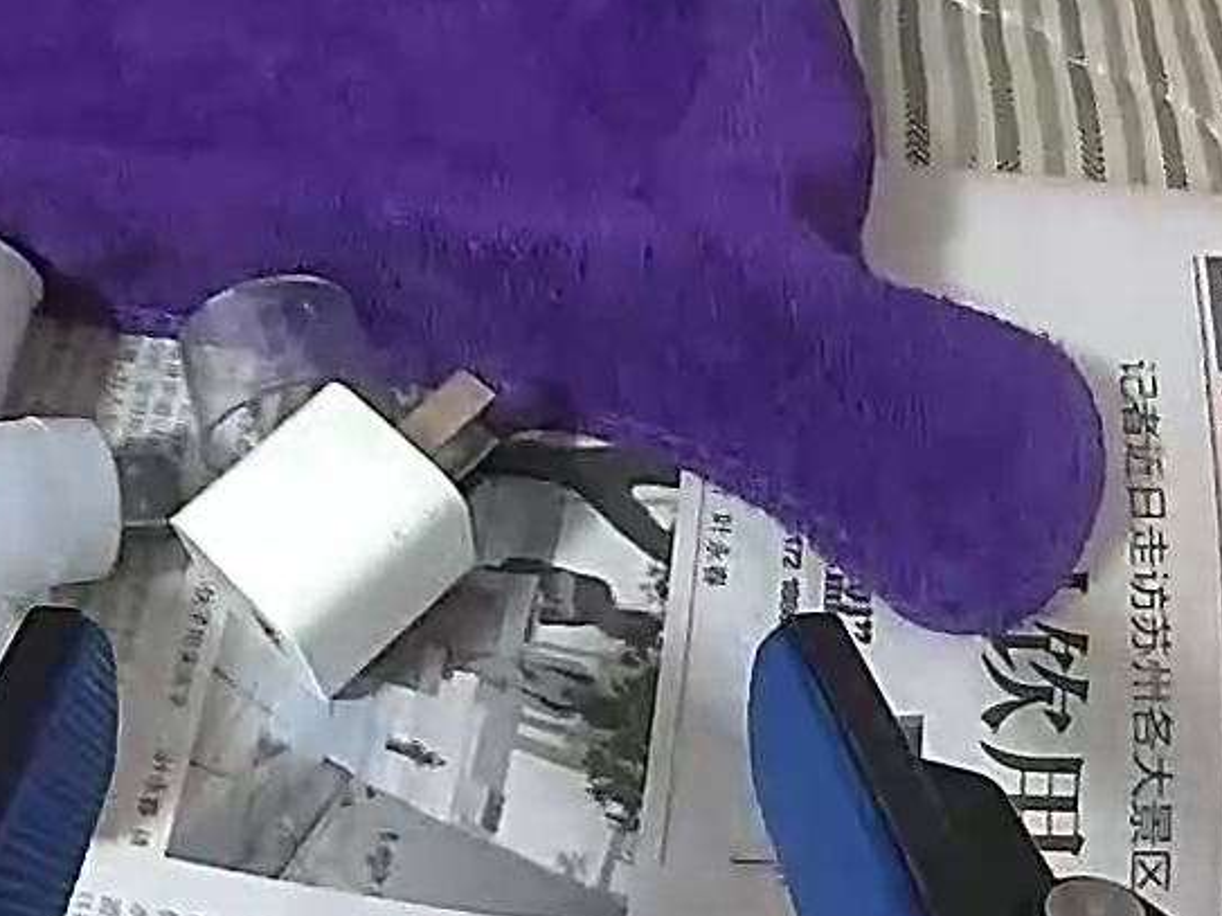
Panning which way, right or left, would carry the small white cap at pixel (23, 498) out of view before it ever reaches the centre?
right

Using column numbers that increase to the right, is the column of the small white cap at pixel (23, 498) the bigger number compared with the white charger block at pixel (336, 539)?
no

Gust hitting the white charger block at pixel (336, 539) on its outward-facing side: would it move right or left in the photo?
right

